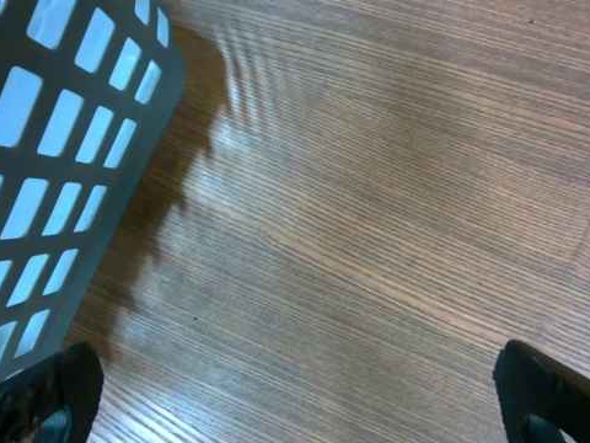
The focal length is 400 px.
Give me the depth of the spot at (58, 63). The camera is 14.2 centimetres from the spot at (58, 63).
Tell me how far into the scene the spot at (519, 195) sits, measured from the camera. It's about 21.7 centimetres away.
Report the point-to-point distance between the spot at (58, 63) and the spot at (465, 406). Close to 25.1 centimetres.
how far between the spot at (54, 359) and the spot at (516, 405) approx 9.8 centimetres
